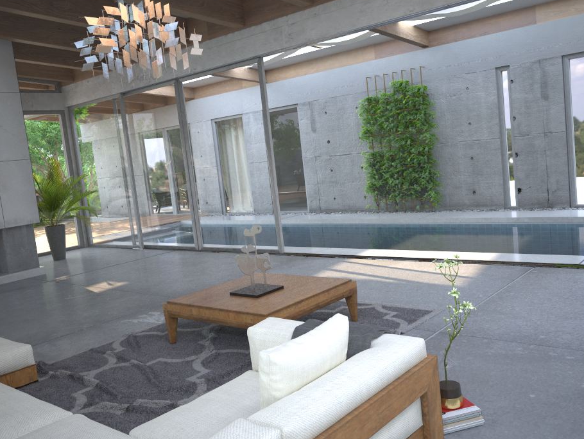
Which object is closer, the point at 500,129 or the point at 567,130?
the point at 567,130

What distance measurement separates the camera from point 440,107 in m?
10.6

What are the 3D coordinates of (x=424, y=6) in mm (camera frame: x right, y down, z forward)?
(1402, -2247, 5974)

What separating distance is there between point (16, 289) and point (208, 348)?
4542 mm

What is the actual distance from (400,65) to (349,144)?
6.39 feet

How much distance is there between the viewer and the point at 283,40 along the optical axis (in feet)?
23.9

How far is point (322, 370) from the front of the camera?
7.32ft

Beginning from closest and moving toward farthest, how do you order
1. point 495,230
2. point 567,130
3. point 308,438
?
point 308,438
point 495,230
point 567,130

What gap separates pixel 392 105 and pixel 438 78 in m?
0.98

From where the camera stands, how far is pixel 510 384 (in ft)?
10.2

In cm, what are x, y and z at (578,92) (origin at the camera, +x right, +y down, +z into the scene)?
(462, -205, 905)

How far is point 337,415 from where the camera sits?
2011 mm

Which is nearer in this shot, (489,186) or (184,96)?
(184,96)

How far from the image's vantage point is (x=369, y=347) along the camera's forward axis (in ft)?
8.11

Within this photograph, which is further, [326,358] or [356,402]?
[326,358]

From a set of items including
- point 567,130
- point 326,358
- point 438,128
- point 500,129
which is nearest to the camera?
point 326,358

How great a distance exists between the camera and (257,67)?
7.84 metres

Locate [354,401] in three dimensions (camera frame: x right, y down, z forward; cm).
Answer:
(23, 67, 209)

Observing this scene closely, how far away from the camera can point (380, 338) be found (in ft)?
8.33

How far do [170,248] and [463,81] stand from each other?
598 centimetres

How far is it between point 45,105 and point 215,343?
26.7 feet

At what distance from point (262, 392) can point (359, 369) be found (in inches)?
15.3

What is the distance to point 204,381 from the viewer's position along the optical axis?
3.59 m
